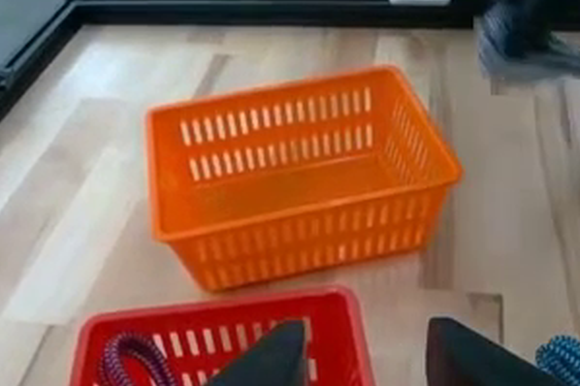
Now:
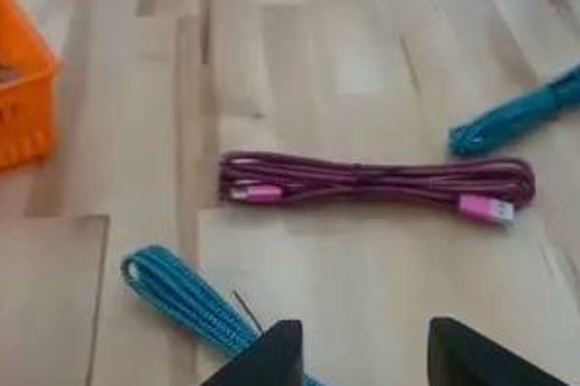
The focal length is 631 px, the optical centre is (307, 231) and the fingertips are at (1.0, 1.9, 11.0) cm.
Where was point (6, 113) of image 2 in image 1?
[413, 205]
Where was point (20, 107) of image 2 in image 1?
[425, 202]
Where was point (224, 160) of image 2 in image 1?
out of view
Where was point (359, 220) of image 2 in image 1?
out of view
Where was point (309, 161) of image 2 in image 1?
out of view
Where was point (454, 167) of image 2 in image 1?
out of view
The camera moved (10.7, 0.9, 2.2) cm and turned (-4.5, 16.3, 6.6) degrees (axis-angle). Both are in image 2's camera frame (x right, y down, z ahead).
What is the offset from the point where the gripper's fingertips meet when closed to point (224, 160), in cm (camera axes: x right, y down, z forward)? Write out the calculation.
Match in image 1: out of view, so can't triangulate
Estimated depth ≈ 32.0 cm
Right of the camera = (x - centre x) × depth / focal length = (224 - 307) × 32.0 / 631 = -4.2 cm
Down from the camera = (y - centre y) × depth / focal length = (160 - 231) × 32.0 / 631 = -3.6 cm
Offset = (right, down, depth) - fingertips = (-4.2, -3.6, 32.0) - (1.0, 1.9, 11.0) = (-5.2, -5.5, 21.0) cm
Would the fingertips close on that exact spot? no
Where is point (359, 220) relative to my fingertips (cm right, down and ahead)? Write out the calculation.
Match in image 1: out of view, so can't triangulate
Estimated depth ≈ 32.5 cm
Right of the camera = (x - centre x) × depth / focal length = (359 - 307) × 32.5 / 631 = 2.7 cm
Down from the camera = (y - centre y) × depth / focal length = (220 - 231) × 32.5 / 631 = -0.6 cm
Offset = (right, down, depth) - fingertips = (2.7, -0.6, 32.5) - (1.0, 1.9, 11.0) = (1.7, -2.5, 21.5) cm
Would the fingertips close on that exact spot? no
